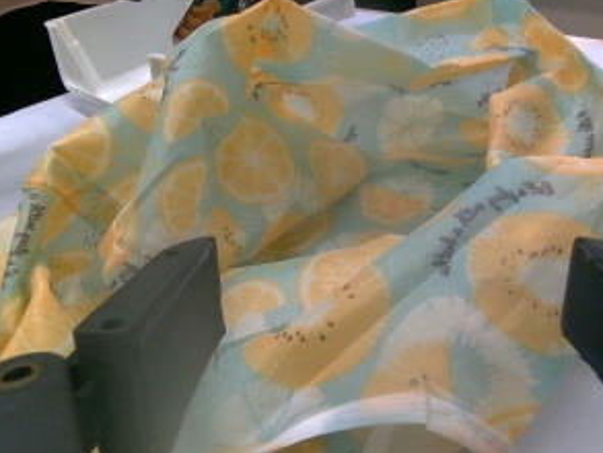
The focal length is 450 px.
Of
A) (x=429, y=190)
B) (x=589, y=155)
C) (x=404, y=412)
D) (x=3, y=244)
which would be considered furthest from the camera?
(x=429, y=190)

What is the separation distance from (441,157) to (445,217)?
0.369ft

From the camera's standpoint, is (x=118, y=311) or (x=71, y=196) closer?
(x=118, y=311)

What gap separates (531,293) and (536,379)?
25 mm

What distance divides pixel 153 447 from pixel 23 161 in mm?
452

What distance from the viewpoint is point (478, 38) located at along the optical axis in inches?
8.46

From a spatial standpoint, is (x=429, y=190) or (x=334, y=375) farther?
(x=429, y=190)

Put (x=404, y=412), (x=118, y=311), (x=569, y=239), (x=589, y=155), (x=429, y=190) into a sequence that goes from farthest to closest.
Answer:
(x=429, y=190) > (x=589, y=155) > (x=569, y=239) > (x=404, y=412) > (x=118, y=311)

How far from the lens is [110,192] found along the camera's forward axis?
0.216m

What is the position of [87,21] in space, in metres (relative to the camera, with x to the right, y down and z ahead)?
(-0.241, -0.233, 0.539)

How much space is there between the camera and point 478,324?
12.4cm

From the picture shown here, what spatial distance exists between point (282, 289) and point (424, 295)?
64 mm

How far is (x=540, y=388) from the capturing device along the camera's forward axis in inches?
4.67

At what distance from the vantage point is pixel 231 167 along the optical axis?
21.0cm

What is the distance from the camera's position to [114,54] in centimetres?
56.7

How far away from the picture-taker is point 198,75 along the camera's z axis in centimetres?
19.5

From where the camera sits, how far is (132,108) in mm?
218

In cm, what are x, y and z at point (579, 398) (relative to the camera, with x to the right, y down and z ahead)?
(11.1, 6.9, 16.5)

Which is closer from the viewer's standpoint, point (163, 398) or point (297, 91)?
point (163, 398)

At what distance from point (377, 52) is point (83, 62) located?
1.425 feet

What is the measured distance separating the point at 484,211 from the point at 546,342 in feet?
0.146

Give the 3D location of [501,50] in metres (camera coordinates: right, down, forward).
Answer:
(0.096, -0.084, 0.205)

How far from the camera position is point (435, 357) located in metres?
0.120
